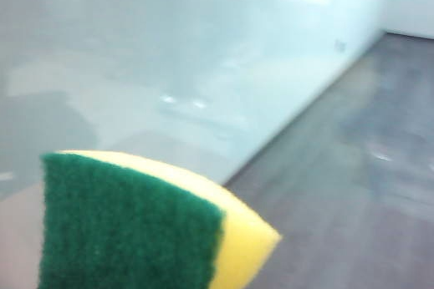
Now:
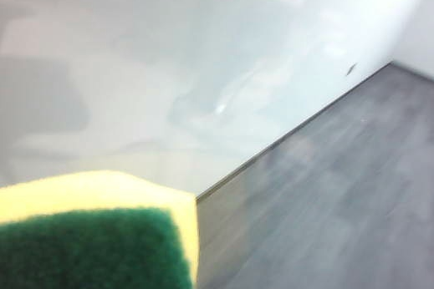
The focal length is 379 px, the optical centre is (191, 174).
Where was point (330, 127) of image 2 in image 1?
[335, 106]
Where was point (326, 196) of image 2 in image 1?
[344, 170]
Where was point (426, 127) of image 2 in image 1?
[433, 83]
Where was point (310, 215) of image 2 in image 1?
[331, 191]
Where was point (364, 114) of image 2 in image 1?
[366, 86]
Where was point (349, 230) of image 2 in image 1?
[374, 197]
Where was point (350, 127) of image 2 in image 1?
[355, 101]
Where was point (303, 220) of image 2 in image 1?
[326, 197]
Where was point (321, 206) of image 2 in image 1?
[341, 181]
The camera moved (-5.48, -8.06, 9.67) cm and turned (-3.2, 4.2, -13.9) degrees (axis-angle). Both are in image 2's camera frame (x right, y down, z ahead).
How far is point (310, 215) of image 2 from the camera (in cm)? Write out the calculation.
Match in image 1: (331, 191)
Lens distortion: small
Without the rotation = (331, 191) rotated by (3.2, -4.2, 13.9) degrees = (295, 199)
Shift in y = 199 - 215 = -16 px
Pixels from centre = 199 - 174 = 25 px
Depth = (focal length * move down - pixels from centre * move ahead) / shift = (379 * (-8.06) - 25 * 9.67) / (-16) = (-3054.74 - 241.75) / (-16) = -3296.49 / (-16) = 206.0 cm
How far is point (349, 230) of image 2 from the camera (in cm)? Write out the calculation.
Match in image 1: (374, 197)
Lens distortion: small
Without the rotation = (374, 197) rotated by (3.2, -4.2, 13.9) degrees = (332, 214)
Shift in x = 332 - 349 = -17 px
Pixels from centre = 332 - 191 = 141 px
Depth = (focal length * move right - pixels from centre * move ahead) / shift = (379 * (-5.48) - 141 * 9.67) / (-17) = (-2076.92 - 1363.47) / (-17) = -3440.39 / (-17) = 202.4 cm
